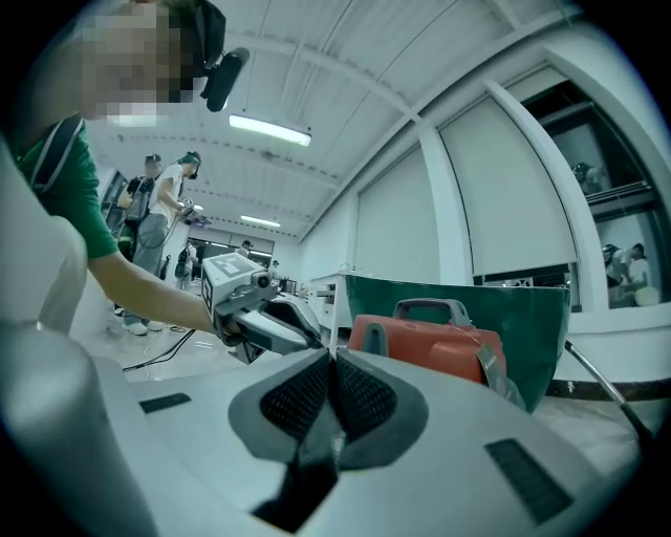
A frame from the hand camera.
The real-world distance between the spot at pixel (394, 134) and the spot at pixel (228, 211) is approximately 16.5 feet.
The real-world distance between the spot at pixel (316, 235) and the spot at pixel (295, 135) is approximately 9.1 feet.
The real-world distance between the spot at pixel (409, 261) and the spot at pixel (355, 254) is approximately 3.6 feet.
Of the spot at pixel (295, 135) and the spot at pixel (228, 211), the lower depth value goes to the spot at pixel (295, 135).
Measured from the camera, the closer of the spot at pixel (316, 235) and the spot at pixel (355, 254) is the spot at pixel (355, 254).
The spot at pixel (394, 134) sits 5.8 feet from the camera.
